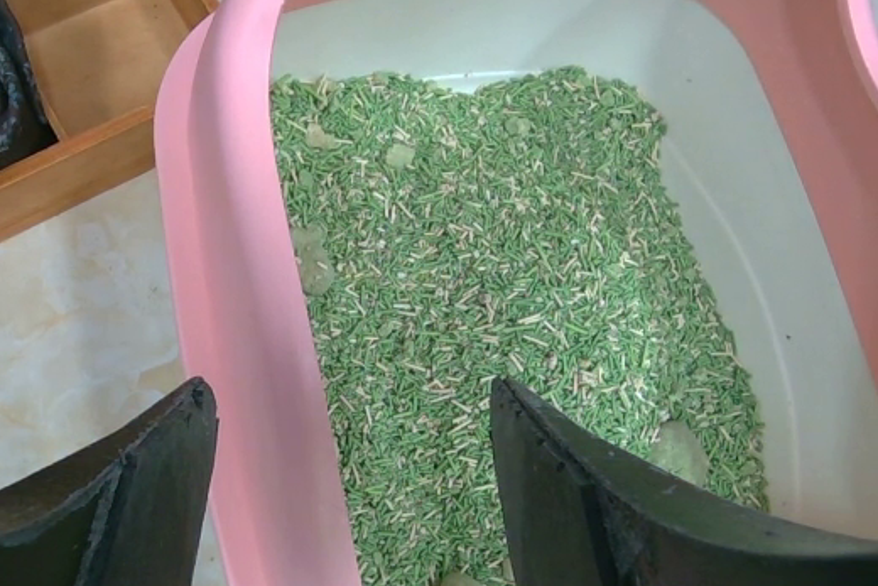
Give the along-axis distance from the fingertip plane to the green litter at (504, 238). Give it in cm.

14.3 cm

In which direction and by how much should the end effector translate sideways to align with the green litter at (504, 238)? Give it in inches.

right: 2.7 in

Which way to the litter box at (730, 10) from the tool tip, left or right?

right

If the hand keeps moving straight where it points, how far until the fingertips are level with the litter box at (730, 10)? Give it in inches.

8.0 in

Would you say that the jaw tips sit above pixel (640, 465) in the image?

yes

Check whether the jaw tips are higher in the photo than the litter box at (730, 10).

no

